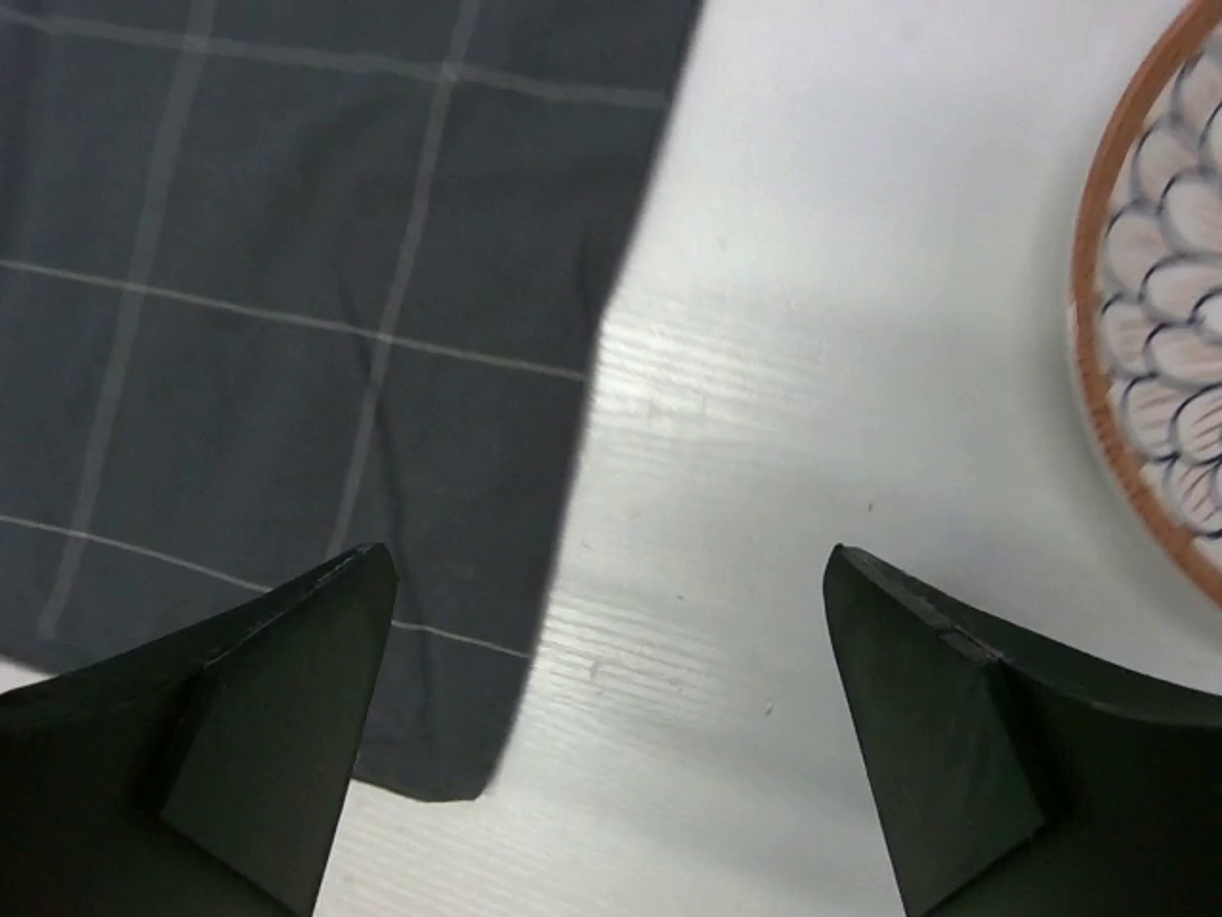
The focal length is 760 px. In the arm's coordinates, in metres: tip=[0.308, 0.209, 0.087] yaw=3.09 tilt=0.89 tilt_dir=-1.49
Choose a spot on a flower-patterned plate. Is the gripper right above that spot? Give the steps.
Flower-patterned plate: pixel (1148, 243)
Spot straight below the gripper: (654, 529)
Offset right in the image ~ 0.132 m
Offset up in the image ~ 0.076 m
Image right, in the arm's axes = (cos(yaw), sin(yaw)) = (cos(3.09), sin(3.09)) = (-0.999, 0.052)
Image up, in the arm's axes = (-sin(yaw), cos(yaw)) = (-0.052, -0.999)
Move = offset right * image right + offset up * image up = 0.132 * (-0.999, 0.052) + 0.076 * (-0.052, -0.999) = (-0.136, -0.069) m
Goal = tip + move = (0.308, 0.209) + (-0.136, -0.069) = (0.172, 0.140) m
Distance to move = sqrt((-0.136)**2 + (-0.069)**2) = 0.153 m
Lined up (within 0.02 m)? 0.153 >= 0.02, so no
